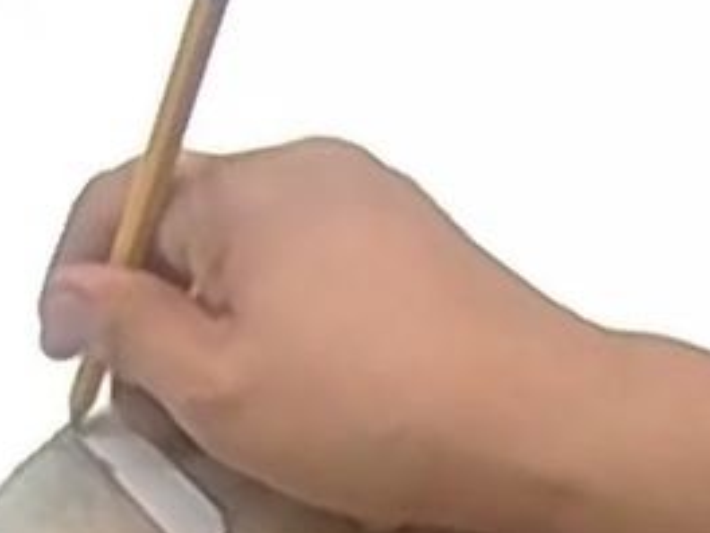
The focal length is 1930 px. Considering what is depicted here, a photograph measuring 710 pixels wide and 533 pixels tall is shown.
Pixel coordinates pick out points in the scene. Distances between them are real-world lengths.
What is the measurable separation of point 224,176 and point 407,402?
0.06 m

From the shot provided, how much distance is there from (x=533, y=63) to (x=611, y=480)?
0.26 metres

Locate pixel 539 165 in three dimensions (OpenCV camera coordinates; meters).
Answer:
(0.057, -0.031, 0.608)

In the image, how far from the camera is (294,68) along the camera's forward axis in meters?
0.59

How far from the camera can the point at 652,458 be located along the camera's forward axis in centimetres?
36.4

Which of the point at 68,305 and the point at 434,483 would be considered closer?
the point at 434,483

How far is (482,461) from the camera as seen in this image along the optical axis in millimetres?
369

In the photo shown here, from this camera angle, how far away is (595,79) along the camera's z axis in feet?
1.99

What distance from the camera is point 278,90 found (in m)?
0.60

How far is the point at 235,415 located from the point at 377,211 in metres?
0.05

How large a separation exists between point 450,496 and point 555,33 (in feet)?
0.86

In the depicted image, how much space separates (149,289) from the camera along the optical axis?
40.7cm

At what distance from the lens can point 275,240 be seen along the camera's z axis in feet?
1.26

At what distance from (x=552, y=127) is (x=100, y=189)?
0.745 feet

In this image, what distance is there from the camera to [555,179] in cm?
60.9

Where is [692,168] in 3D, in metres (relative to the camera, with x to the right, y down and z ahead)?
(0.103, -0.030, 0.603)

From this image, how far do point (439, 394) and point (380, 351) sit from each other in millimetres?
14

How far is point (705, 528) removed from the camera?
0.36 metres

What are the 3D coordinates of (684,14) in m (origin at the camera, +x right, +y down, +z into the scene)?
(0.099, -0.076, 0.597)
